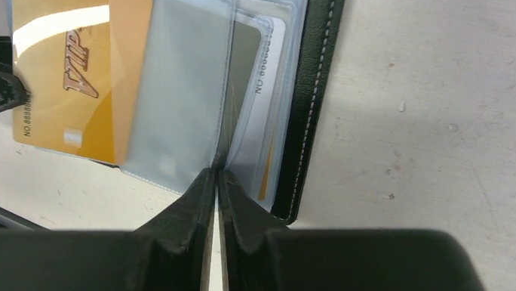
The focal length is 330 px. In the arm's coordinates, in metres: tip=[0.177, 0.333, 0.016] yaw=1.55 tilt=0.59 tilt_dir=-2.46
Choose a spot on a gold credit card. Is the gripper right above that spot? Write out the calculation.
Gold credit card: pixel (82, 13)
Spot straight below the gripper: (216, 174)
Offset right in the picture ≈ -0.052 m
Offset up in the picture ≈ 0.068 m
Picture right, in the arm's axes = (cos(yaw), sin(yaw)) = (cos(1.55), sin(1.55)) = (0.021, 1.000)
Picture up, in the arm's axes = (-sin(yaw), cos(yaw)) = (-1.000, 0.021)
Move = offset right × picture right + offset up × picture up = -0.052 × (0.021, 1.000) + 0.068 × (-1.000, 0.021) = (-0.069, -0.051) m
Target = tip + move = (0.177, 0.333) + (-0.069, -0.051) = (0.108, 0.282) m
Distance to move = √((-0.069)² + (-0.051)²) = 0.086 m
Lined up (within 0.02 m)? 0.086 ≥ 0.02, so no
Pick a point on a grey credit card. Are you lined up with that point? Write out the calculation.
Grey credit card: pixel (246, 35)
Spot straight below the gripper: (216, 174)
Offset right in the picture ≈ 0.012 m
Offset up in the picture ≈ 0.061 m
Picture right, in the arm's axes = (cos(yaw), sin(yaw)) = (cos(1.55), sin(1.55)) = (0.021, 1.000)
Picture up, in the arm's axes = (-sin(yaw), cos(yaw)) = (-1.000, 0.021)
Move = offset right × picture right + offset up × picture up = 0.012 × (0.021, 1.000) + 0.061 × (-1.000, 0.021) = (-0.061, 0.013) m
Target = tip + move = (0.177, 0.333) + (-0.061, 0.013) = (0.116, 0.346) m
Distance to move = √((-0.061)² + 0.013²) = 0.062 m
Lined up (within 0.02 m)? 0.062 ≥ 0.02, so no
